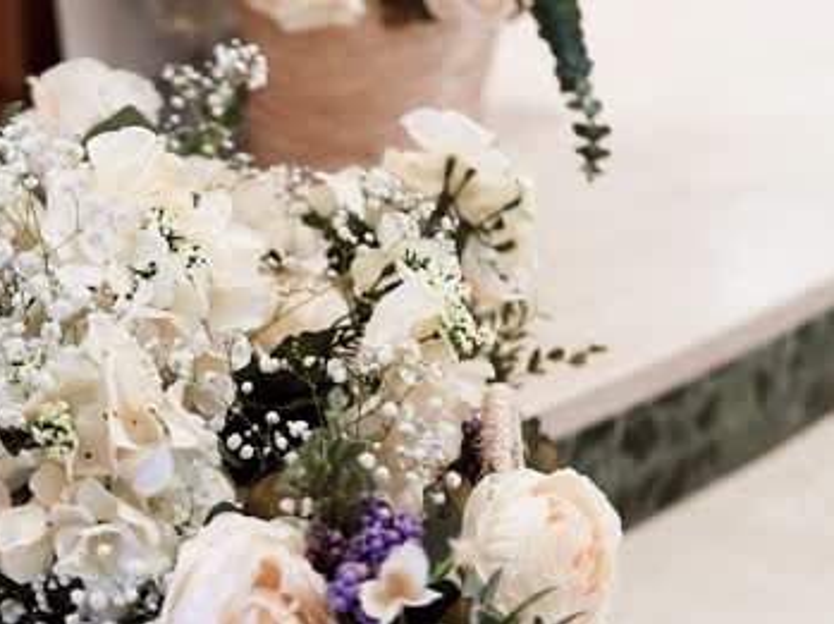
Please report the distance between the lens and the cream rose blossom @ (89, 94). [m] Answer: 1.597
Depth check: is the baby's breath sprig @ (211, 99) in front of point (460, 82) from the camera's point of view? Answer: yes
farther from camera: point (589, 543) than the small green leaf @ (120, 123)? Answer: no
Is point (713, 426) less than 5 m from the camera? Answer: yes
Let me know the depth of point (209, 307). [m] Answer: 1.370
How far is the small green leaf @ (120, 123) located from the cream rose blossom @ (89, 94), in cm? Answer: 5.7
